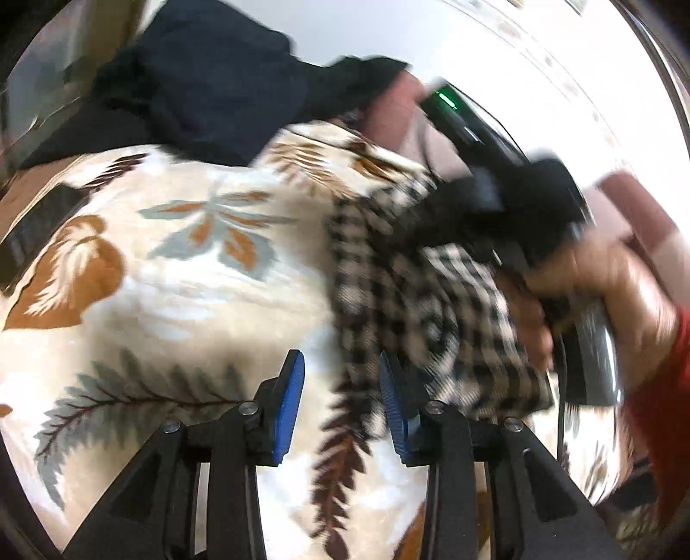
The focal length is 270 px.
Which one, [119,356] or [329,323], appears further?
[329,323]

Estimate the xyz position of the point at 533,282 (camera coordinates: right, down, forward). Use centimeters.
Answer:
(10.2, -0.3, 11.6)

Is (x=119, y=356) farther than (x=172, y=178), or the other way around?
(x=172, y=178)

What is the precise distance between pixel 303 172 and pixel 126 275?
0.26 m

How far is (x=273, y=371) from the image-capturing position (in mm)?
183

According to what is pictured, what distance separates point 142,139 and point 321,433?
1.425ft

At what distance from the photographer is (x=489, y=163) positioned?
112mm

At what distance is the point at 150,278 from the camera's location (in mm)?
176

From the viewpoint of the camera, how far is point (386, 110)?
0.47 meters

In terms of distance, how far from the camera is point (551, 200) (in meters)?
0.08

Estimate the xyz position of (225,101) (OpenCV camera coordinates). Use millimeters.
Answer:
(-148, -236, 248)

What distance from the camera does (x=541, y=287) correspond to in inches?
4.42

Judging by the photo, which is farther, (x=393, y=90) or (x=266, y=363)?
(x=393, y=90)

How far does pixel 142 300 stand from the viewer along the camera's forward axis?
0.536 ft

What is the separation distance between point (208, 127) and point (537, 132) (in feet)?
3.23

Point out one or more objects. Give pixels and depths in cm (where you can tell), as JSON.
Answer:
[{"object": "blanket", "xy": [173, 267], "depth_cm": 19.1}, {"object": "garment", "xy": [414, 293]}]

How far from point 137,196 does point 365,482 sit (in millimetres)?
345

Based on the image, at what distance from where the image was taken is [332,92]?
1.305 ft
